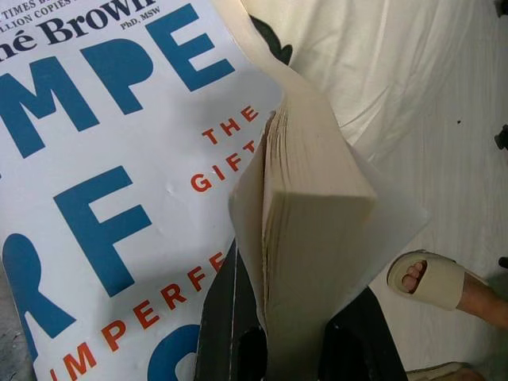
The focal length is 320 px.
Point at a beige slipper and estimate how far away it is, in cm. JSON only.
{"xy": [440, 287], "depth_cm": 66.0}
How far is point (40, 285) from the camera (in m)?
0.101
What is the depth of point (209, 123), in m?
0.128
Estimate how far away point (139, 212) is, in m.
0.111
